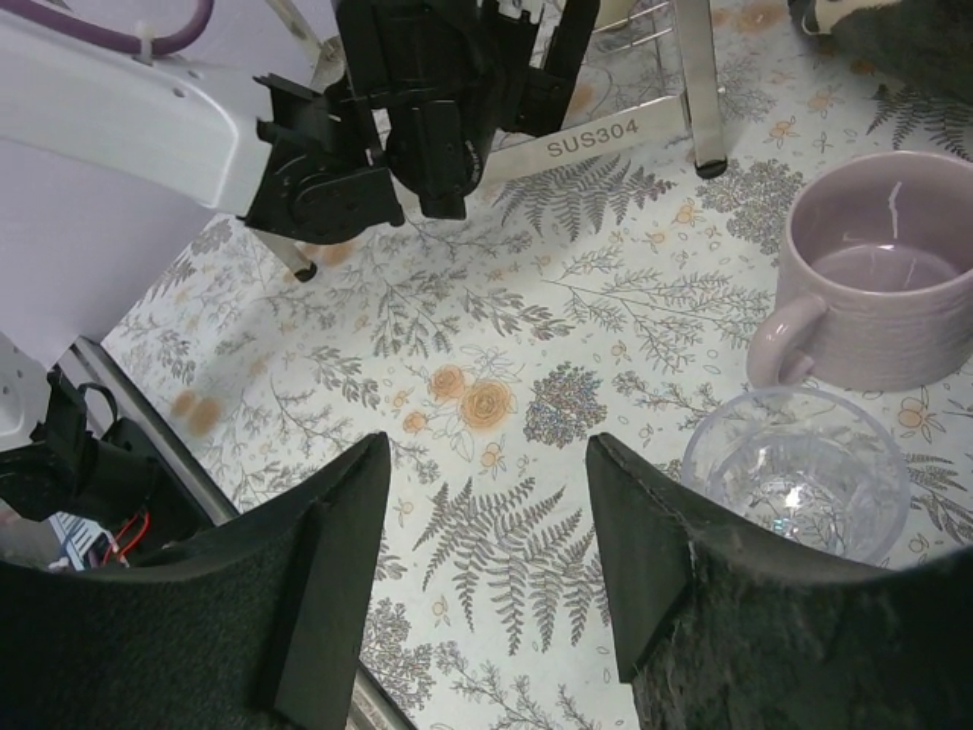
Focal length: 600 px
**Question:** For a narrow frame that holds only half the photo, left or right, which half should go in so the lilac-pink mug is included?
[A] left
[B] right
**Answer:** B

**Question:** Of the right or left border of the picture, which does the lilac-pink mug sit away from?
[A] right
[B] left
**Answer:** B

